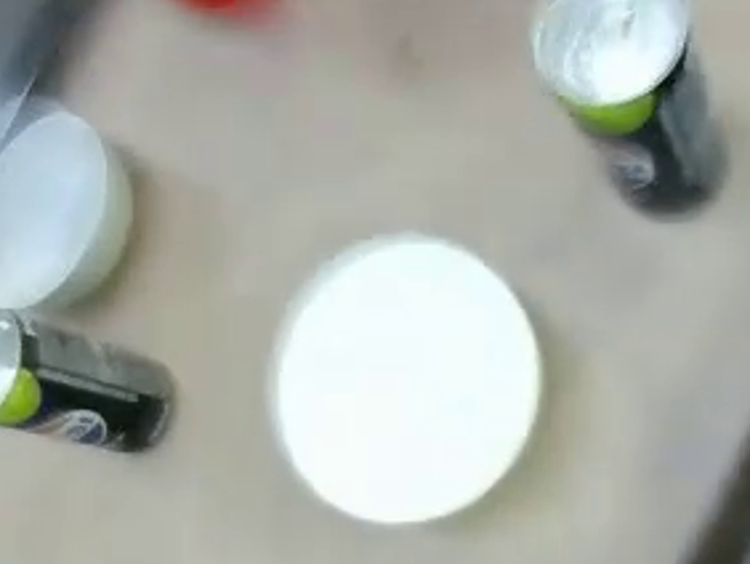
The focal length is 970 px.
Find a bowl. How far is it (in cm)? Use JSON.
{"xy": [408, 381], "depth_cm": 39.2}
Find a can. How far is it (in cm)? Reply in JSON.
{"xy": [623, 81], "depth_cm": 29.4}
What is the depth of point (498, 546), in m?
0.402
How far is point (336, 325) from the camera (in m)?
0.399
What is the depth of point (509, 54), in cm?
44.0
